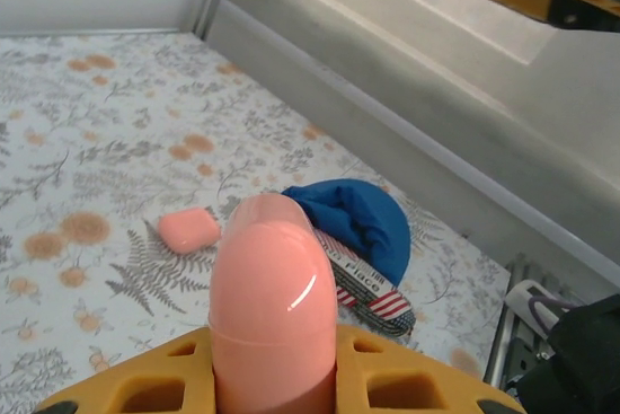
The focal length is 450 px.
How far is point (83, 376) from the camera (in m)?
0.303
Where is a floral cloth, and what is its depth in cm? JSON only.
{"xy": [54, 146], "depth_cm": 46.4}
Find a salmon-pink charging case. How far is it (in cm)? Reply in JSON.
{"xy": [273, 304], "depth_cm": 6.8}
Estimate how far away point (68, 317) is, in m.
0.330
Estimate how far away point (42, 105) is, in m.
0.506
